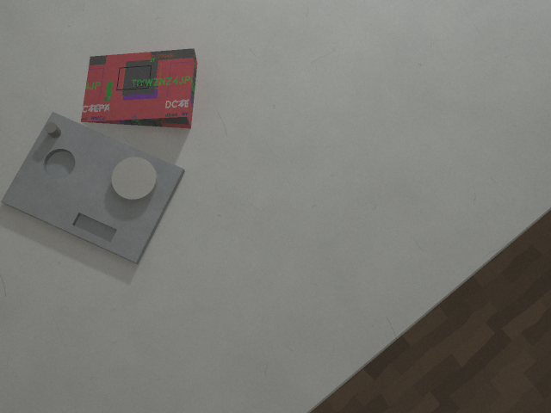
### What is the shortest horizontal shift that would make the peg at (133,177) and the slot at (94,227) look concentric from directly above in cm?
approximately 6 centimetres

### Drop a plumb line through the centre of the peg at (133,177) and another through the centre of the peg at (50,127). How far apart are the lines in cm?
approximately 10 centimetres

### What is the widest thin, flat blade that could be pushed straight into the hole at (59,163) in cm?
approximately 3 centimetres

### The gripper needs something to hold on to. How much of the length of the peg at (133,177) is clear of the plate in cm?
approximately 1 centimetre

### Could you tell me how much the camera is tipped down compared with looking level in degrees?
approximately 76 degrees

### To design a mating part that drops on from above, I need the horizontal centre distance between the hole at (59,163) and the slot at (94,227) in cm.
approximately 8 centimetres

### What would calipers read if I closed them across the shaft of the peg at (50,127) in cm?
approximately 1 centimetre

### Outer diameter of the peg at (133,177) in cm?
approximately 4 centimetres

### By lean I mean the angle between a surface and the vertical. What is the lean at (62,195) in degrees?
approximately 90 degrees

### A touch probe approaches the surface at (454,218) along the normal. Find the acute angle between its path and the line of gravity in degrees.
approximately 0 degrees

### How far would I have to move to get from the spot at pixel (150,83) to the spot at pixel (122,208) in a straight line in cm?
approximately 13 centimetres

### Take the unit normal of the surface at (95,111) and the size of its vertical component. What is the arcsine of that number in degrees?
approximately 74 degrees

